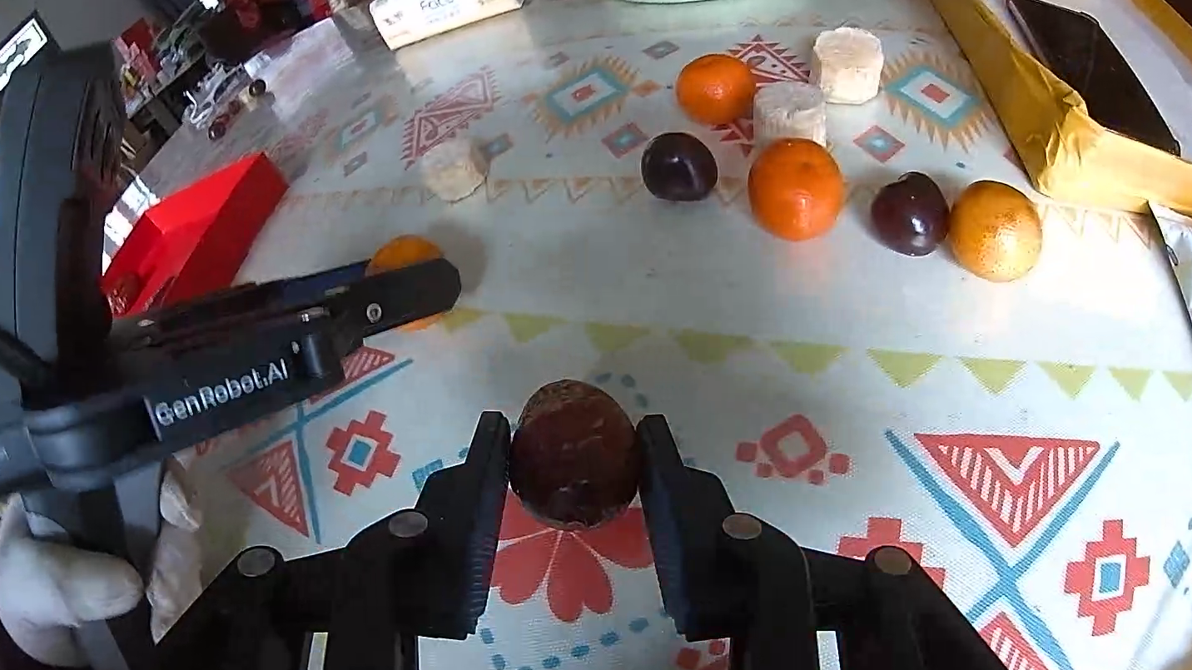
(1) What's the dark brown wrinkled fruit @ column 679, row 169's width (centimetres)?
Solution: about 3 cm
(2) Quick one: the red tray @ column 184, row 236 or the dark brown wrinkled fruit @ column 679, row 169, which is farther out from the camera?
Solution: the red tray
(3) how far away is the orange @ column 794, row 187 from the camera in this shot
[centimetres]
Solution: about 14 cm
